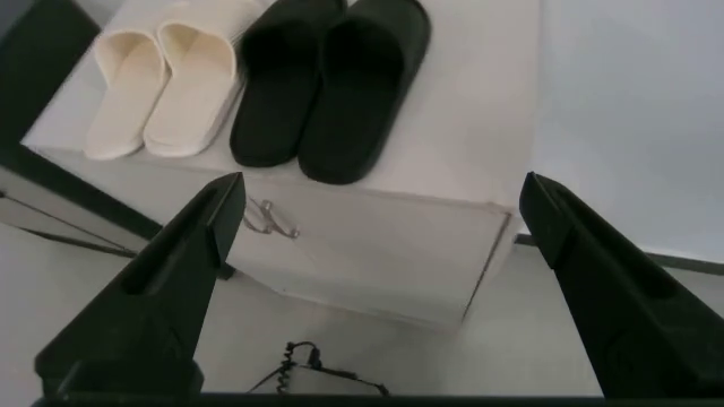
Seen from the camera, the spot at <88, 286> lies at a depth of 55 inches.
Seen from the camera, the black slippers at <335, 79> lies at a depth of 17 inches.
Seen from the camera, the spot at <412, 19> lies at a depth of 18 inches.
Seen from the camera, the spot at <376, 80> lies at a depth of 17 inches.
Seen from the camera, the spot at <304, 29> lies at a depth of 17 inches.
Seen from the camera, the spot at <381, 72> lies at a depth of 17 inches.
